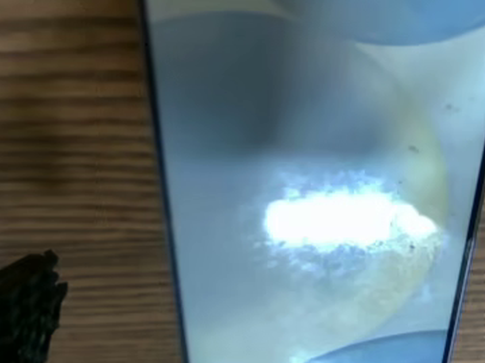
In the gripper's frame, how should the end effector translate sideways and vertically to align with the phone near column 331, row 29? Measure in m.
0.014m right; 0.050m up
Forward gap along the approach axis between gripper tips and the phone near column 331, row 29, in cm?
around 2.0cm
